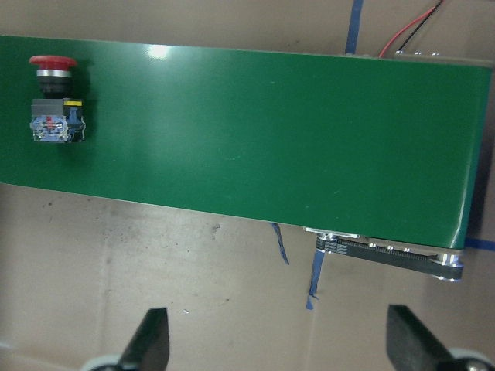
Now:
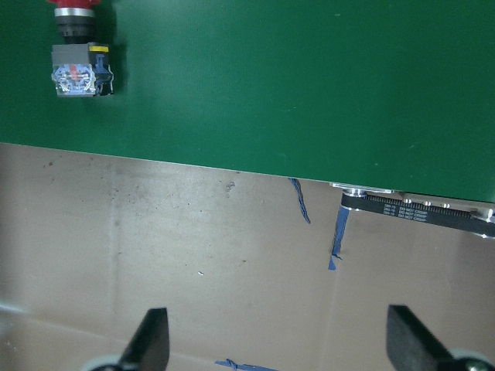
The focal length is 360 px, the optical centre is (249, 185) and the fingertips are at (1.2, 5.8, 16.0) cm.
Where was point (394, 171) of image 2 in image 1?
[362, 218]
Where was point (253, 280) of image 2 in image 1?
[235, 318]
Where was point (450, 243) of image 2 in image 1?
[416, 285]
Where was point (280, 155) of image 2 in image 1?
[262, 202]
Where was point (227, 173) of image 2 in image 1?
[213, 216]
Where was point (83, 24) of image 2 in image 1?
[60, 83]
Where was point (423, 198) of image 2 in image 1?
[386, 242]
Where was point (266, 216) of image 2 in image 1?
[248, 256]
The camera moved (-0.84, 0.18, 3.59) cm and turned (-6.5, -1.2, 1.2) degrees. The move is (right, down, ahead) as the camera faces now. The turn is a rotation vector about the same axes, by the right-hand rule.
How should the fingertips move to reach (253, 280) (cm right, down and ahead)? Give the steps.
Match in image 1: (235, 318)
Lens distortion: small
With the camera's turn undone = (235, 318) rotated by (6.5, 1.2, -1.2) degrees = (245, 273)
Parallax in x = 245 - 253 = -8 px, too small to triangulate
Depth by eye: about 39.3 cm
Right of the camera = (x - centre x) * depth / focal length = (253 - 249) * 39.3 / 360 = 0.4 cm
Down from the camera = (y - centre y) * depth / focal length = (280 - 185) * 39.3 / 360 = 10.4 cm
From the fingertips = (right, down, depth) - fingertips = (0.4, 10.4, 39.3) - (1.2, 5.8, 16.0) = (-0.8, 4.6, 23.3) cm
Between the fingers? no
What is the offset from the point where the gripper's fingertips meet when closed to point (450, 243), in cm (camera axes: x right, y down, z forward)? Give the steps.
Match in image 1: (416, 285)
Lens distortion: small
With the camera's turn undone = (416, 285) rotated by (6.5, 1.2, -1.2) degrees = (423, 239)
Parallax in x = 423 - 450 = -27 px
Pixels from centre = 423 - 249 = 174 px
Depth = (focal length * move right - pixels from centre * move ahead) / parallax = (360 * (-0.84) - 174 * 3.59) / (-27) = (-302.4 - 624.66) / (-27) = -927.06 / (-27) = 34.3 cm
Right of the camera = (x - centre x) * depth / focal length = (450 - 249) * 34.3 / 360 = 19.2 cm
Down from the camera = (y - centre y) * depth / focal length = (243 - 185) * 34.3 / 360 = 5.5 cm
From the fingertips = (right, down, depth) - fingertips = (19.2, 5.5, 34.3) - (1.2, 5.8, 16.0) = (18.0, -0.3, 18.3) cm
Between the fingers? no
